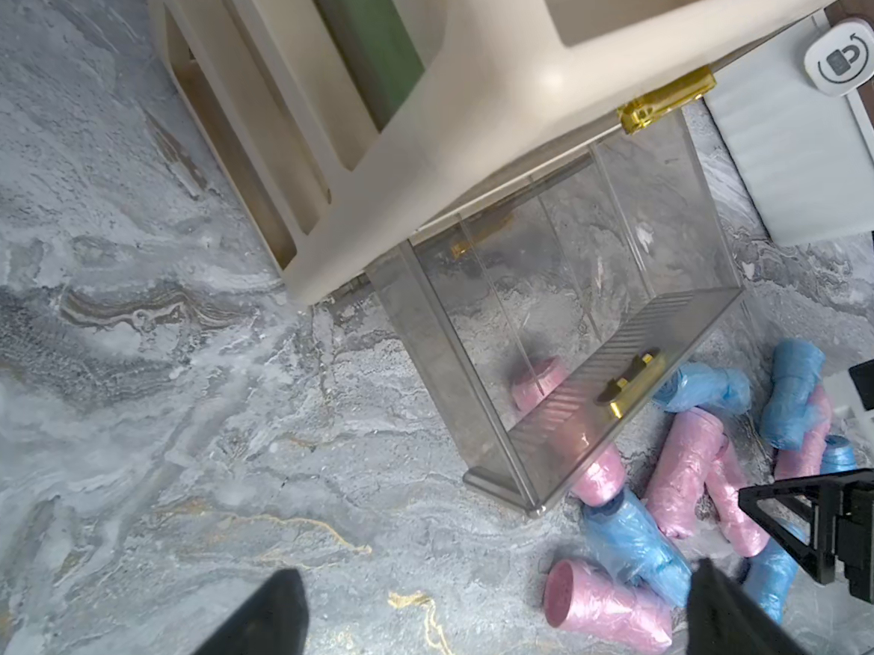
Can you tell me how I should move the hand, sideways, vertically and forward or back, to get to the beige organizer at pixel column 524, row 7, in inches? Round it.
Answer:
0 inches right, then 4 inches up, then 1 inch forward
